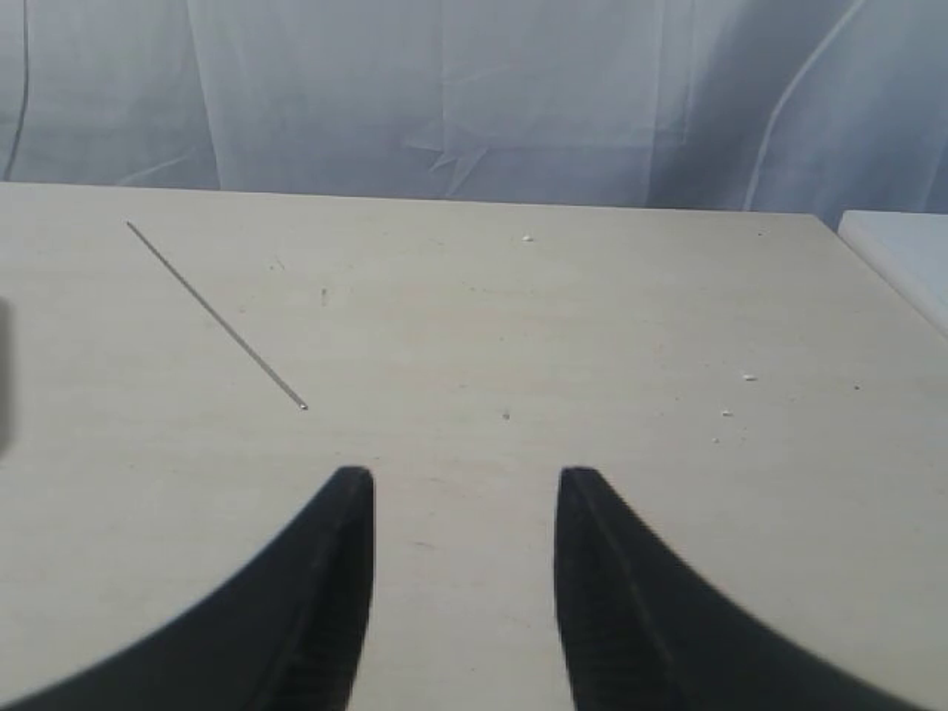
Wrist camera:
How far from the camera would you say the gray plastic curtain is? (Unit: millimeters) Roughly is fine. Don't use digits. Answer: Seven hundred thirty-four millimetres.
